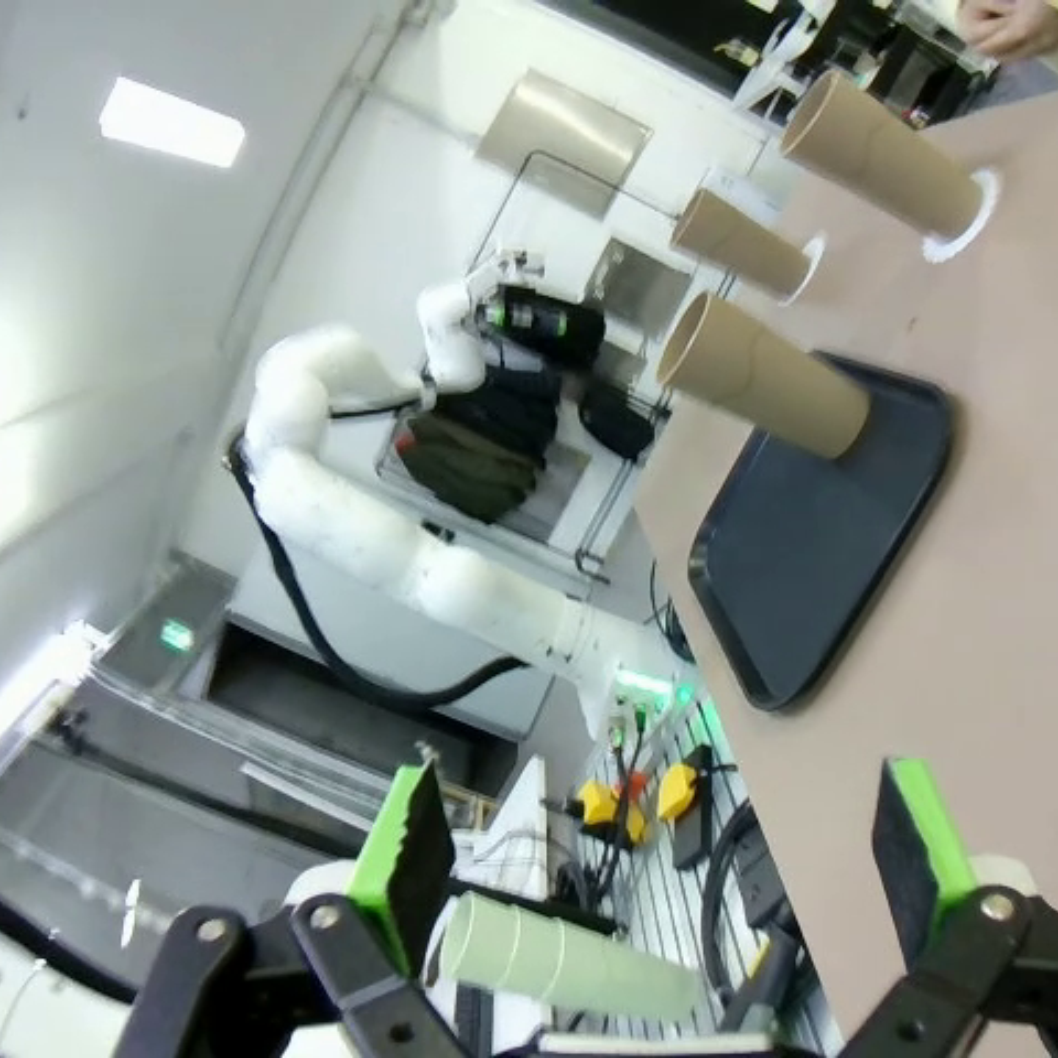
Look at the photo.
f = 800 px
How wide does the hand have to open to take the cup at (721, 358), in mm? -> Approx. 67 millimetres.
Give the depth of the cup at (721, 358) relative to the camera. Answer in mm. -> Approx. 570 millimetres.
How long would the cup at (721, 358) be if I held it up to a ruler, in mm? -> Approx. 169 millimetres.
